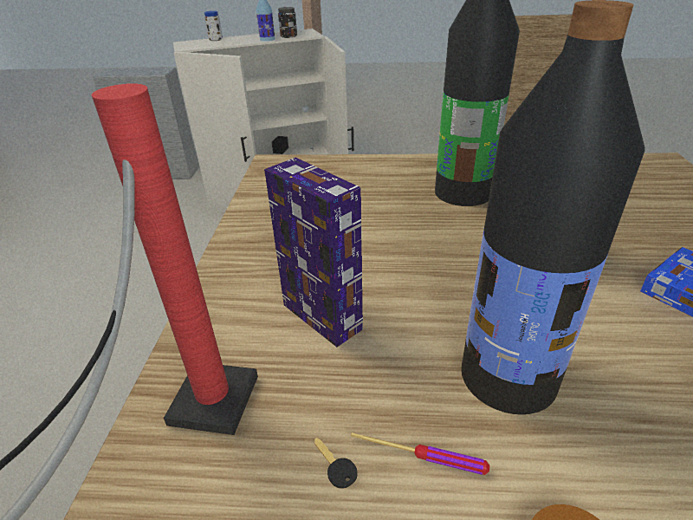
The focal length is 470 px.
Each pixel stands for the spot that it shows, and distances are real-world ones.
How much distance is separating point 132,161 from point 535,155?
24.1cm

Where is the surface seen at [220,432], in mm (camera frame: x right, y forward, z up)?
(-107, 403, -147)

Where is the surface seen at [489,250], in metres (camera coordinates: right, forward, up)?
(0.106, 0.350, 0.007)

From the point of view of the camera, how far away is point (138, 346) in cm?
161.3

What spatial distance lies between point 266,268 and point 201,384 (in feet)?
0.727

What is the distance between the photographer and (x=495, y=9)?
565 mm

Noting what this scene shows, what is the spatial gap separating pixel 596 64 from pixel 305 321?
1.160 ft

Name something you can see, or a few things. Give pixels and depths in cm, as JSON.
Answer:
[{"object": "bottle", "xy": [553, 215], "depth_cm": 29.8}, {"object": "key", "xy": [338, 467], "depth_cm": 37.4}, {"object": "screwdriver", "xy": [438, 456], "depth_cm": 37.1}, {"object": "box", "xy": [318, 247], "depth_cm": 42.4}]

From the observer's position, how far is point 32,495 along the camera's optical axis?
22.4 centimetres

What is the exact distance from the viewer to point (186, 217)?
230.5 cm

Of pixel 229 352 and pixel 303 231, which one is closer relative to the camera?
pixel 303 231

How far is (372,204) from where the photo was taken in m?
0.720

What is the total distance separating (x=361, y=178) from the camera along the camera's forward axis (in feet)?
2.600

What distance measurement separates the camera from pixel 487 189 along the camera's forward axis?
698 millimetres

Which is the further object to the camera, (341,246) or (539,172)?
(341,246)

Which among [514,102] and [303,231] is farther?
[514,102]

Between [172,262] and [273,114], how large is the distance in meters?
2.181

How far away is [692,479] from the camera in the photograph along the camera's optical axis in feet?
1.182
